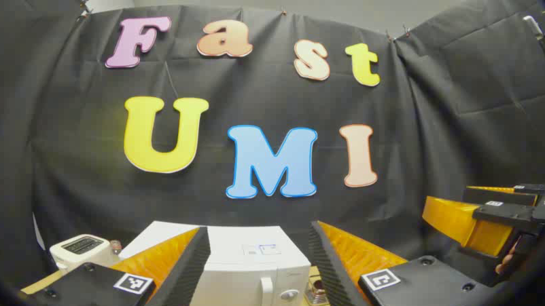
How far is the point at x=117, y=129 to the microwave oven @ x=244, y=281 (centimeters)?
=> 74.4 cm.
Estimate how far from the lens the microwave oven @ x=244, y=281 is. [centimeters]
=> 40.9 cm.
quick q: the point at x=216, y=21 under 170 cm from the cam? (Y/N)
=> Y.
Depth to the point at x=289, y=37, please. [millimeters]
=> 920 mm.
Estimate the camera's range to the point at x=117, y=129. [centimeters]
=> 68.6 cm.
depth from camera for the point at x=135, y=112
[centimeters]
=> 71.4 cm.
